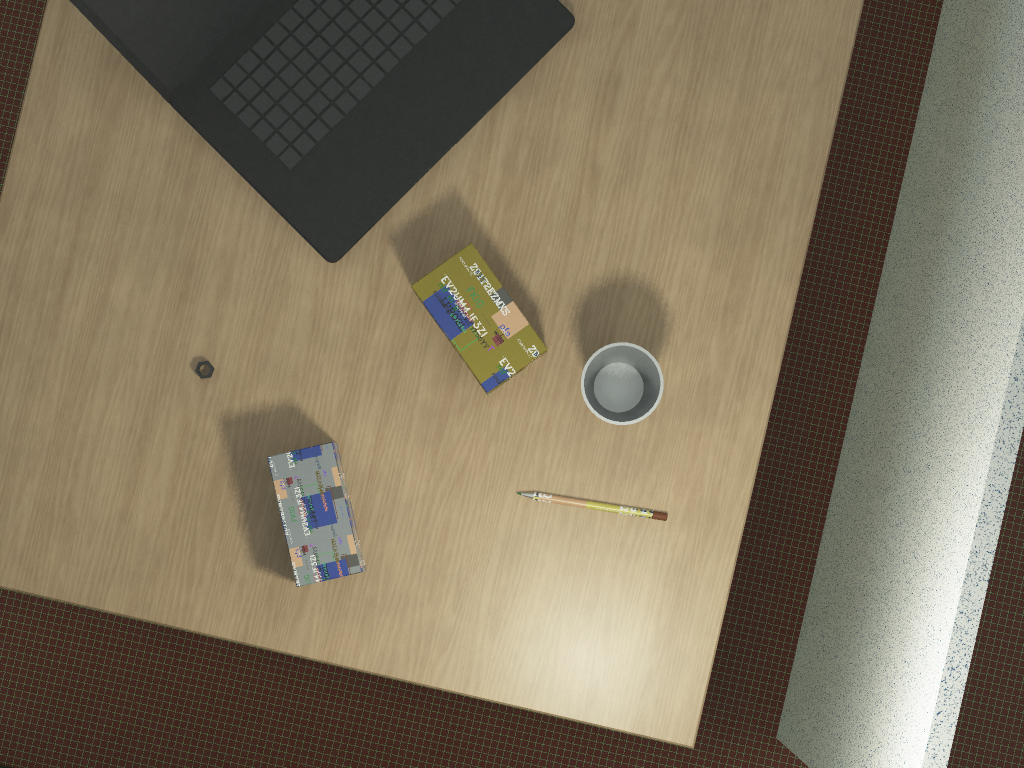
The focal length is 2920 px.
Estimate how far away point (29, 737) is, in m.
3.474
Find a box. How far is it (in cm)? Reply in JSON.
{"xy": [316, 514], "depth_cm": 274.8}
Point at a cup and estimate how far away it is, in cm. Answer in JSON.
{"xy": [622, 383], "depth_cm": 282.9}
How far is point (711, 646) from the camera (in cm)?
282.3
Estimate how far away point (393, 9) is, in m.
2.834
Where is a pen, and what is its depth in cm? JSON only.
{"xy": [596, 506], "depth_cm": 282.0}
